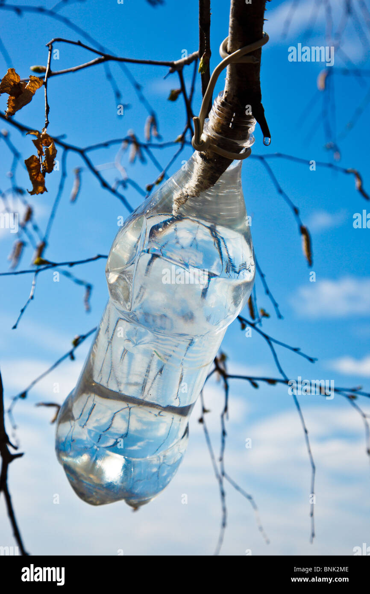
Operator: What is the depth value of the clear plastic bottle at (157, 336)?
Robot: about 14.4 inches
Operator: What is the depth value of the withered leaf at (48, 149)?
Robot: about 13.0 inches
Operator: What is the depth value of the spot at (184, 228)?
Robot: about 13.2 inches
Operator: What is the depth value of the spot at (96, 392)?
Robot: about 14.6 inches
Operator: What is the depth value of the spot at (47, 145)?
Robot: about 12.9 inches
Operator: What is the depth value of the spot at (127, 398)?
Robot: about 14.3 inches
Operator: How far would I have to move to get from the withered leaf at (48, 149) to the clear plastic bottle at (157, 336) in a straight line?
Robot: about 5.1 inches
